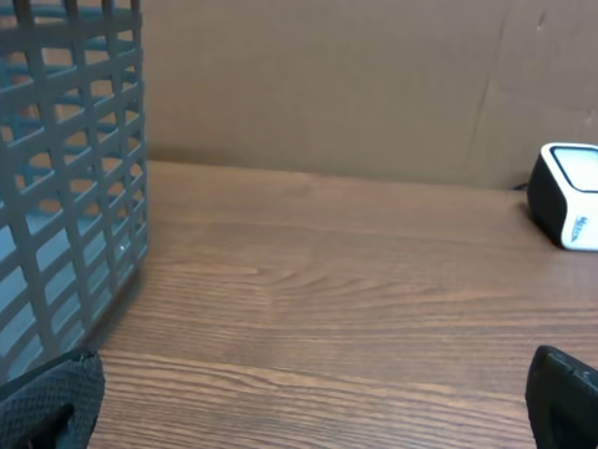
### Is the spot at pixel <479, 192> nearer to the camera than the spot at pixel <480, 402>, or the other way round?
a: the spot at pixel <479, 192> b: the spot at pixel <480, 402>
b

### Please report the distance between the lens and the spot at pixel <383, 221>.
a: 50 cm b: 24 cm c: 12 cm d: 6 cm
a

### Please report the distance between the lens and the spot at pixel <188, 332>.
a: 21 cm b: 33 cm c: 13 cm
b

